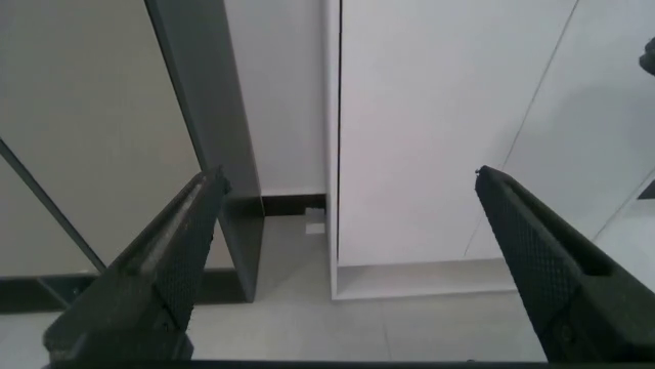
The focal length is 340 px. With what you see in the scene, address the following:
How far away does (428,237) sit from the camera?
0.594m

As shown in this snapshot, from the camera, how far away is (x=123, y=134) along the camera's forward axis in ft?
1.341

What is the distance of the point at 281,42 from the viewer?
60.1 cm

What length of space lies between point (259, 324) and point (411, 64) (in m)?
0.498

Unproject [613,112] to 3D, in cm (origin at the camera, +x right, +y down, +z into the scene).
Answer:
(38.3, -10.3, 44.0)

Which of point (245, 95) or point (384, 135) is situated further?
point (245, 95)

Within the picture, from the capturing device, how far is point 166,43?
335mm

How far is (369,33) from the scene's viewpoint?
0.355m

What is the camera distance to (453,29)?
1.170 feet

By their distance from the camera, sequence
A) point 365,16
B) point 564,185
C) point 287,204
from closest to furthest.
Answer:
point 365,16
point 564,185
point 287,204

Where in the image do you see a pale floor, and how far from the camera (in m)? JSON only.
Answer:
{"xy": [306, 318], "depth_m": 0.615}

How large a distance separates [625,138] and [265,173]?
662 mm

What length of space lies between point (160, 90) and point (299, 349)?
45.7cm

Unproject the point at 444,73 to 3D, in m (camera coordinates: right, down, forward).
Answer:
(0.138, -0.136, 0.389)

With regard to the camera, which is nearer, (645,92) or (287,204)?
(645,92)

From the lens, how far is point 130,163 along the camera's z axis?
44.0cm

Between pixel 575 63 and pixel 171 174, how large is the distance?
1.733 feet

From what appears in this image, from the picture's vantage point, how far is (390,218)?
55.2cm
